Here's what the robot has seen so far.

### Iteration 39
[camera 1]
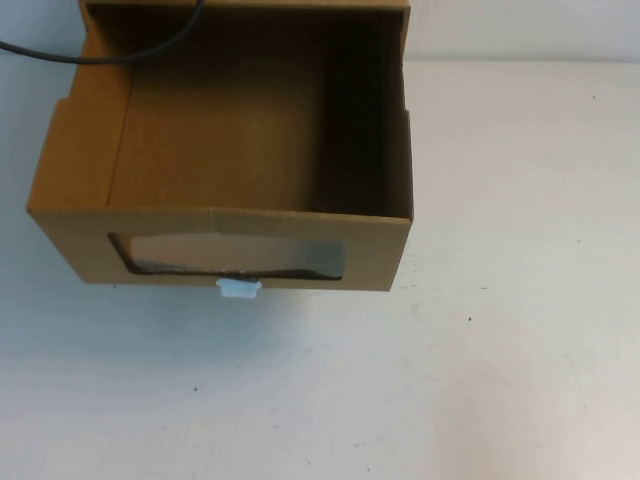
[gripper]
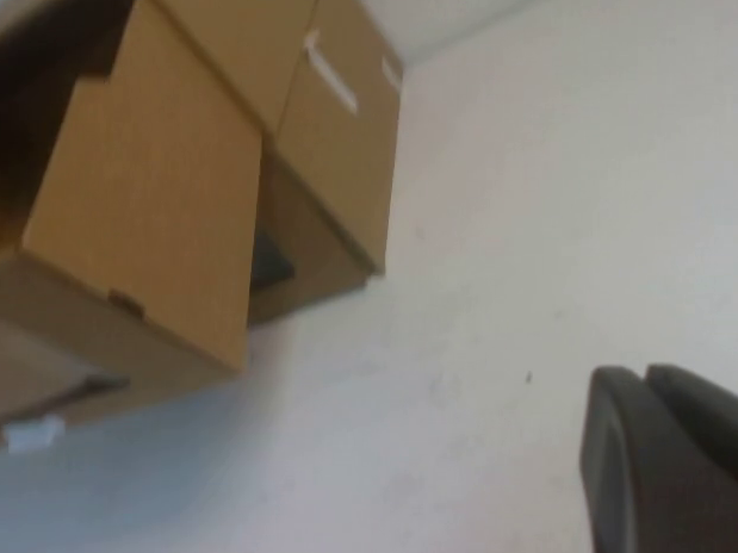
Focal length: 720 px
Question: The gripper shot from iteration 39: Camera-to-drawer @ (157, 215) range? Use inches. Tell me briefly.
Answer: The camera is 13 inches from the drawer @ (157, 215).


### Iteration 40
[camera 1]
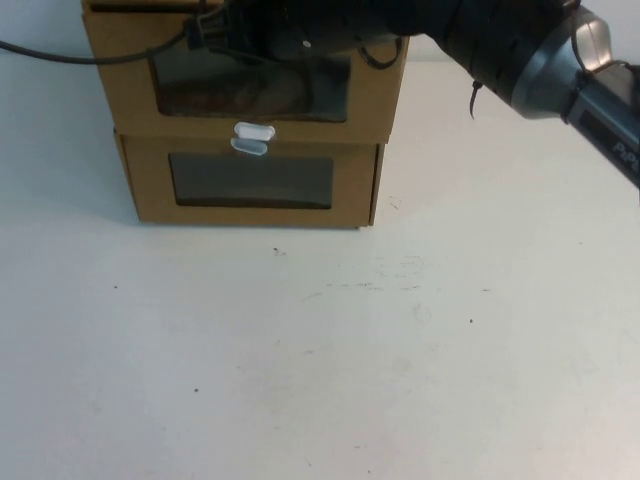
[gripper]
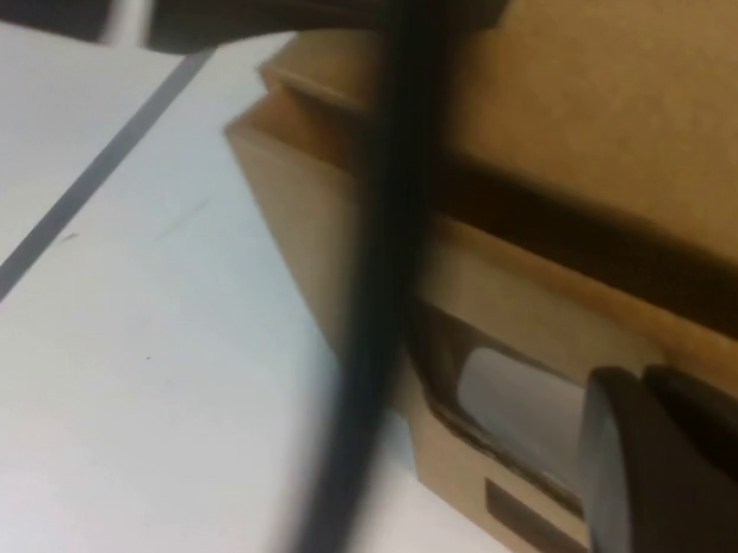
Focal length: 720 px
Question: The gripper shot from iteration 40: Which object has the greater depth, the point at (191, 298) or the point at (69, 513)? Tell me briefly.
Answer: The farther one is the point at (191, 298).

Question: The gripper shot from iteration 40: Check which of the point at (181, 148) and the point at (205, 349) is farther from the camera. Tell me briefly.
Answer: The point at (181, 148) is more distant.

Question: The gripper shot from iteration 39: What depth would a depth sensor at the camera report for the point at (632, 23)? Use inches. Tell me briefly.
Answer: Close to 23 inches.

